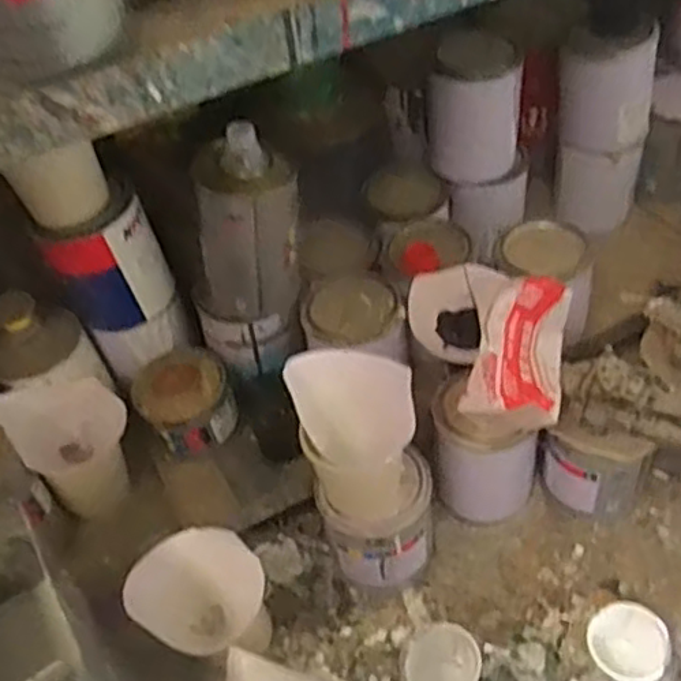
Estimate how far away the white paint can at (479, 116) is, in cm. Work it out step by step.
Opposite edges: (476, 29), (467, 184)
Real size: about 17.7 cm
Size in the image = sqrt((476 - 467)^2 + (184 - 29)^2) = 155 px
Focal length: about 800 px
Distance = focal length * real size / size in the image = 800 * 17.7 / 155 = 91.4 cm
